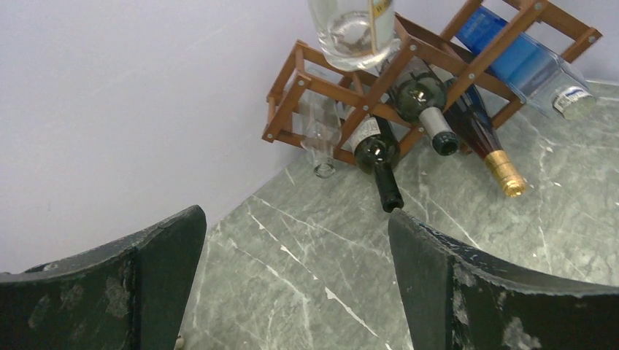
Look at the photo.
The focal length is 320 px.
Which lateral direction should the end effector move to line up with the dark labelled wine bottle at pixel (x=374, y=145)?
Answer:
right
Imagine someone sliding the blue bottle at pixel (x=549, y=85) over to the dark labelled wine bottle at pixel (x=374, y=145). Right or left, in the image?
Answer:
left
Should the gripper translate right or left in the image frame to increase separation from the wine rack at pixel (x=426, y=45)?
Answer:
left
